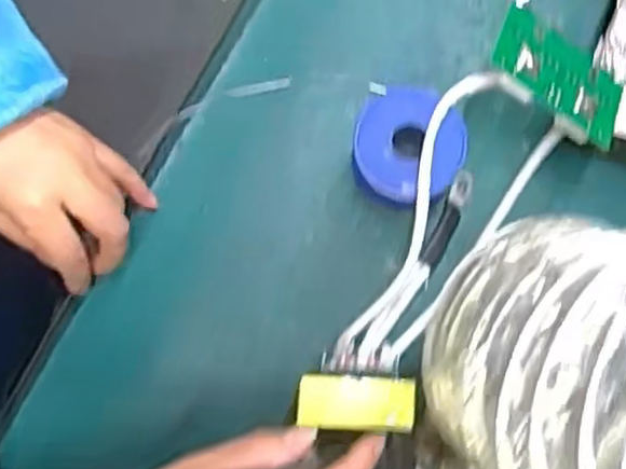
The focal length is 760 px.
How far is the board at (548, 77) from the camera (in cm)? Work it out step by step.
Opposite edges: (500, 28), (614, 124)
Actual size ≈ 8.5 cm
Size in the image = sqrt((614 - 500)^2 + (124 - 28)^2) = 149 px
Distance from the camera = focal length * actual size / size in the image = 760 * 8.5 / 149 = 43.4 cm
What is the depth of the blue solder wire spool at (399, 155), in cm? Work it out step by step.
Opposite edges: (410, 86), (410, 206)
Actual size ≈ 7.3 cm
Size in the image = 206 - 86 = 120 px
Distance from the camera = focal length * actual size / size in the image = 760 * 7.3 / 120 = 46.2 cm
